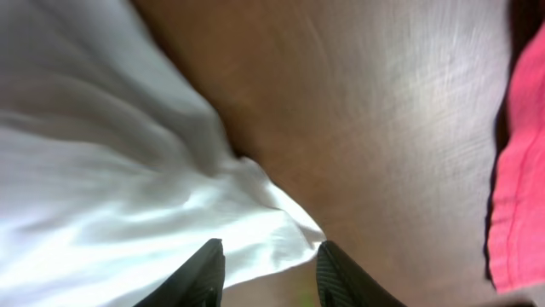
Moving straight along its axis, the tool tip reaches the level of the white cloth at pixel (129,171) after 1 inch.
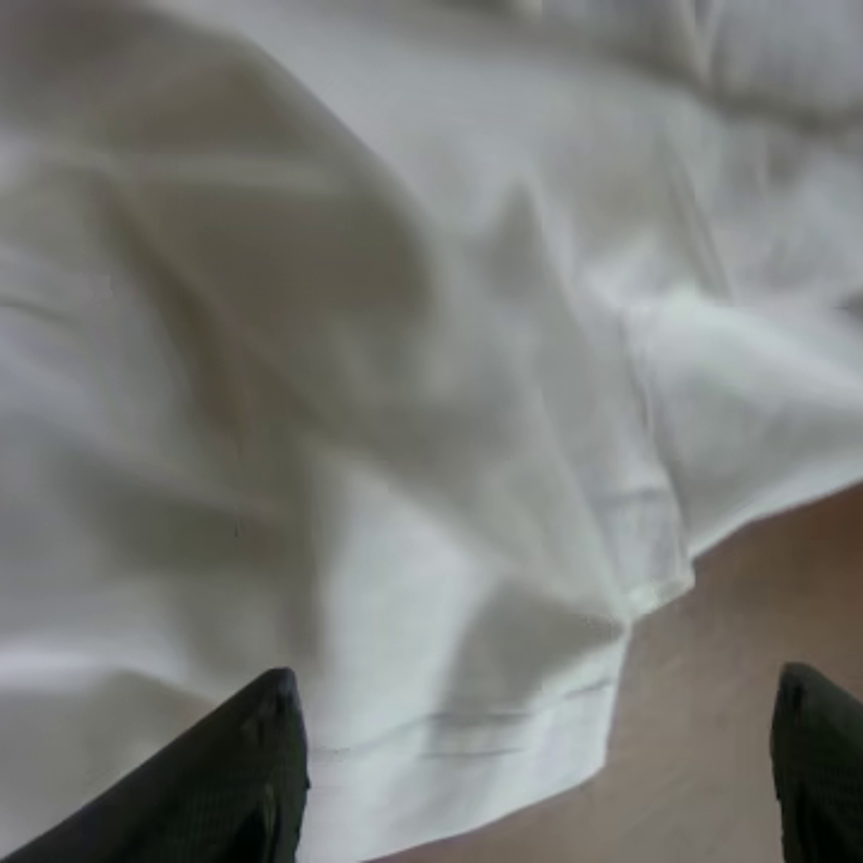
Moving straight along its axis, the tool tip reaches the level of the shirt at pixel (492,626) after 3 inches.
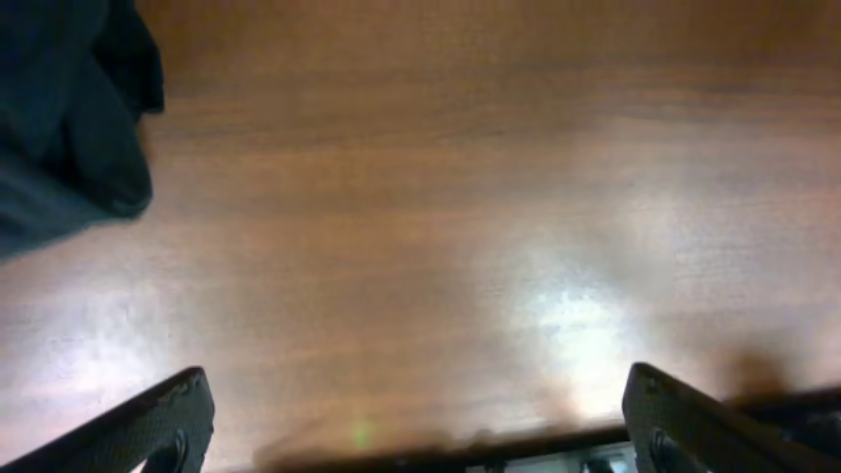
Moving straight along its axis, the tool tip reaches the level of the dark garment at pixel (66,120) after 4 inches.
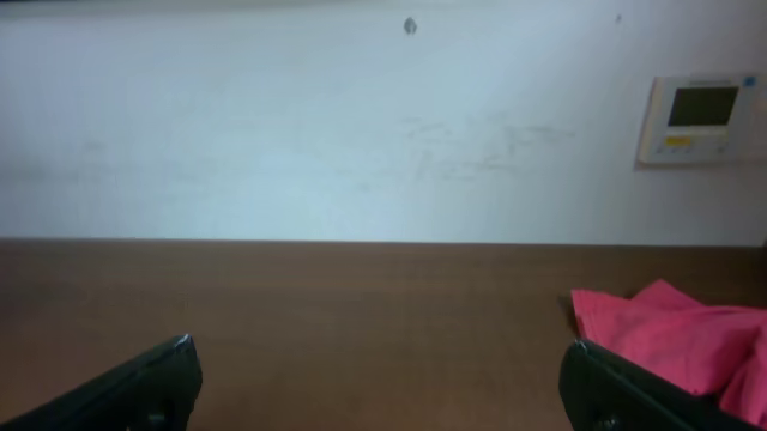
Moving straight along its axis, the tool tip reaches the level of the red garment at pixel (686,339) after 8 inches.
